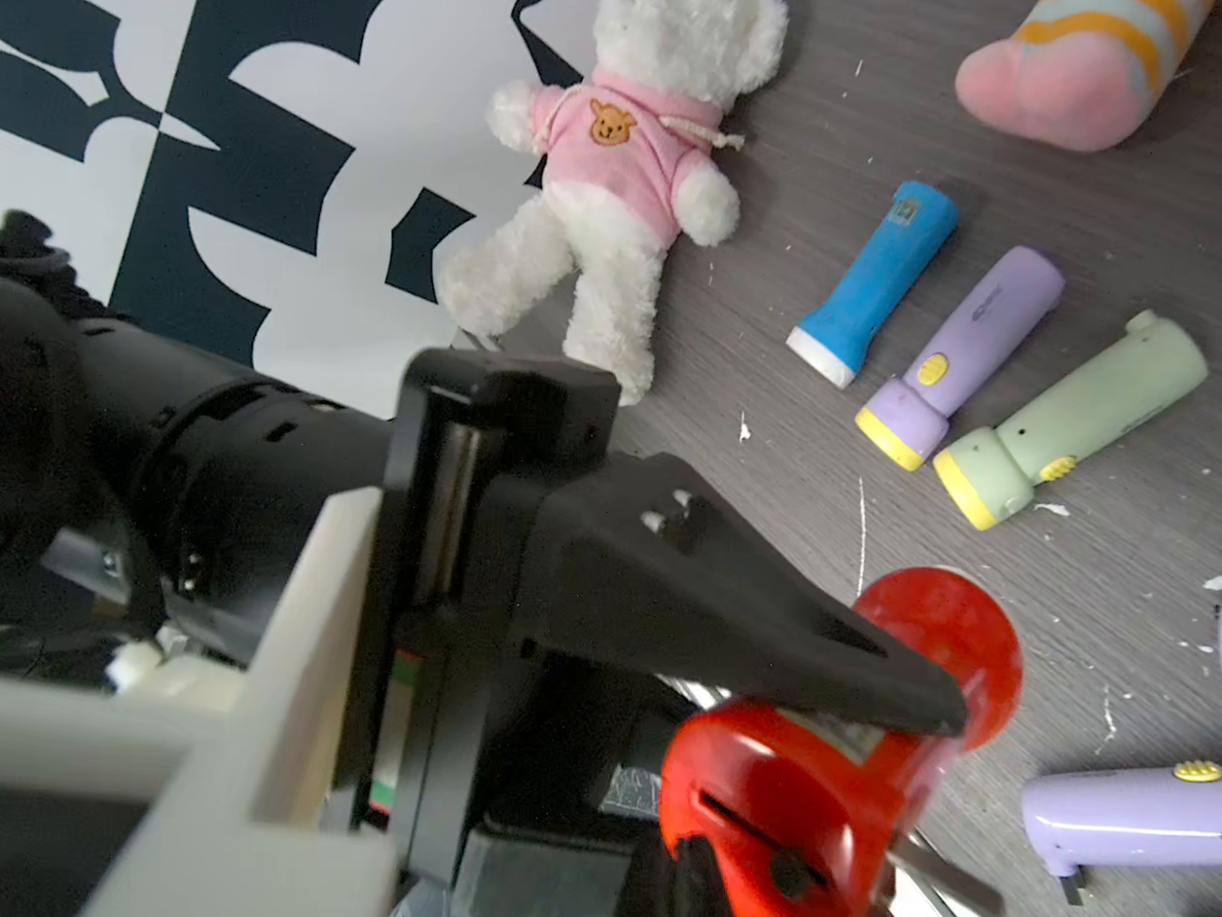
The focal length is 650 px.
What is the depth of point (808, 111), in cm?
47.6
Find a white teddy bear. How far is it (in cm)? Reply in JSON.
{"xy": [687, 30], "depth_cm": 43.9}
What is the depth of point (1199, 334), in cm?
31.5
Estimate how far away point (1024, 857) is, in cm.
33.8
